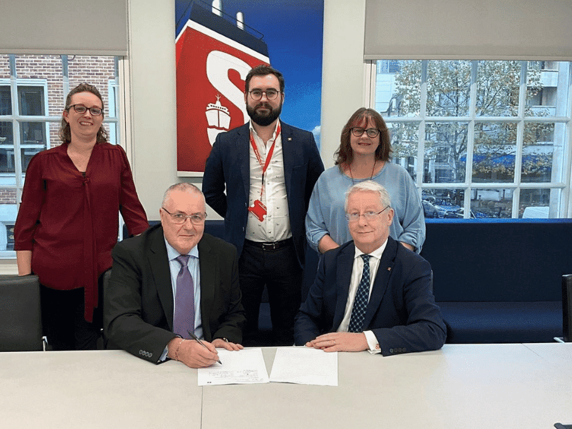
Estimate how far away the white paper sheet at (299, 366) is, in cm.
165.6
